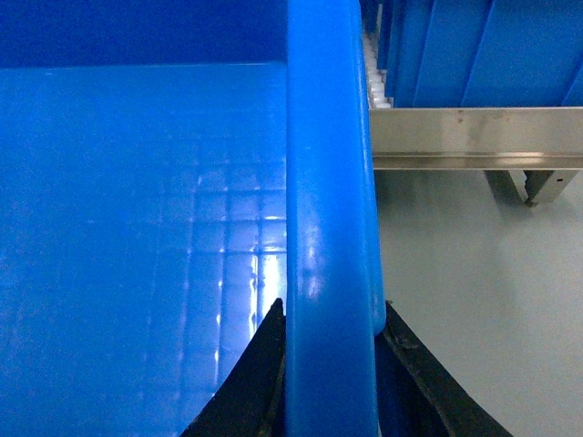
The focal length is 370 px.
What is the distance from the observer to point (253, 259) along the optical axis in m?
0.23

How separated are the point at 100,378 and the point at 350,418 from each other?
19.6cm

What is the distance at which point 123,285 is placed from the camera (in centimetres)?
22.6

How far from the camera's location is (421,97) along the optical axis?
0.52 metres

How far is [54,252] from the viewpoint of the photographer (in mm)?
235

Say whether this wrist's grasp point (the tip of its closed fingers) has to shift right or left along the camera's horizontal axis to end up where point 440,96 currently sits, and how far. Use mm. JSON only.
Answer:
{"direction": "right", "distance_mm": 195}

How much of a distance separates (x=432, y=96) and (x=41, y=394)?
1.772 ft

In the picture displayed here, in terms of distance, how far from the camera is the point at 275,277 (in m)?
0.22

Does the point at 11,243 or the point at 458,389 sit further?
the point at 11,243

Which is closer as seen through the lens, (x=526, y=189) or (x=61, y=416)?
(x=61, y=416)

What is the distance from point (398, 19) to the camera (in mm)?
462

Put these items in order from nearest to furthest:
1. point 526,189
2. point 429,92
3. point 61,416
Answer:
point 61,416, point 429,92, point 526,189

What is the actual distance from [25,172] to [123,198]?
0.252 ft

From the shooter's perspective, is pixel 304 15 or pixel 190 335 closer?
pixel 304 15

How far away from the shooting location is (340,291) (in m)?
0.07

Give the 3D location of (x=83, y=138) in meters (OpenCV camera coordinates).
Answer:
(-0.153, -0.062, 0.258)

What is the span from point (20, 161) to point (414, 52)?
1.460ft

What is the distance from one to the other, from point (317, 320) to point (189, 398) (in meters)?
0.17

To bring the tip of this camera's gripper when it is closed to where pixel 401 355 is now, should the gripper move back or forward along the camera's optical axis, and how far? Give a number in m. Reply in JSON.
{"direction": "back", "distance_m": 0.030}

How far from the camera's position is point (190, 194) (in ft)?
0.80

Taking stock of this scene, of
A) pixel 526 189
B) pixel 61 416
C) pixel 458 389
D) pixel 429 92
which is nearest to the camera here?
pixel 458 389

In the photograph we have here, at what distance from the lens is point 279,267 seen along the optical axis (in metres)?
0.23

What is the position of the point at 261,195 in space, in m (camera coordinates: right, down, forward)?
(-0.024, -0.020, 0.243)

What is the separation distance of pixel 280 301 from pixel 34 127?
27.7 cm

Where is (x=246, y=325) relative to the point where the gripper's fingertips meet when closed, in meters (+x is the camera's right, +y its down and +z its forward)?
(-0.039, 0.036, 0.112)

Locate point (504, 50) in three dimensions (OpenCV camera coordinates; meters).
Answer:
(0.260, -0.221, 0.456)

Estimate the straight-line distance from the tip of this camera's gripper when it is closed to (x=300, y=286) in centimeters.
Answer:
3.5
